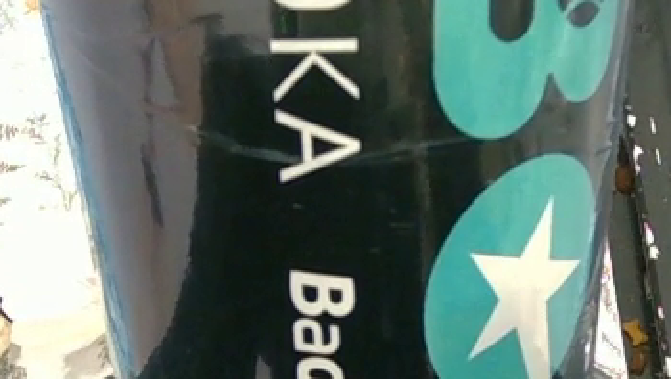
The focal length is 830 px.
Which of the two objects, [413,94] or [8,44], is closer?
[413,94]

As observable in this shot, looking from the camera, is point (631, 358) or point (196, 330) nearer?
point (196, 330)

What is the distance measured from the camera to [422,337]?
0.077m

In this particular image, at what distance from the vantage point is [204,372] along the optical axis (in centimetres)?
8.2

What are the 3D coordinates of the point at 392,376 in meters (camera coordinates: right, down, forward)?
(0.006, 0.018, 0.078)

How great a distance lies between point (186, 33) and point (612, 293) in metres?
0.265

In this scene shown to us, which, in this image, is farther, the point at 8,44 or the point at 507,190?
the point at 8,44

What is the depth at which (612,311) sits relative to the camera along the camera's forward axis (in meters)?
0.300

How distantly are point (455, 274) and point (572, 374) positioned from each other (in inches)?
0.97

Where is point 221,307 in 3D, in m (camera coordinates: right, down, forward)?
(-0.011, 0.011, 0.078)

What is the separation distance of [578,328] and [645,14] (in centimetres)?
28.8

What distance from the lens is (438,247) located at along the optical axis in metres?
0.074

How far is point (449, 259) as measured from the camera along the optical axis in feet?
0.245

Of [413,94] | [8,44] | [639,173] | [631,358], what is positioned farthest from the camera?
[8,44]

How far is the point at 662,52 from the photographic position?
33.3 centimetres

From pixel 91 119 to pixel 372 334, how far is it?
3.3 centimetres

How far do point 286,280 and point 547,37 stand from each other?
0.031 meters

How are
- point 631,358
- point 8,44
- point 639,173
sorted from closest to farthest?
point 631,358, point 639,173, point 8,44

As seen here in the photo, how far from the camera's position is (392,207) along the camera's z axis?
0.235ft

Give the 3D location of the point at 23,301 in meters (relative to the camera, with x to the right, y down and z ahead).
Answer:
(-0.140, 0.051, 0.375)

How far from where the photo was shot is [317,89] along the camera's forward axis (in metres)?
0.068

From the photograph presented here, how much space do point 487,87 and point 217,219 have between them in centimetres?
2.6

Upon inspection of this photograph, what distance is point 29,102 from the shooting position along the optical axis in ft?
1.463
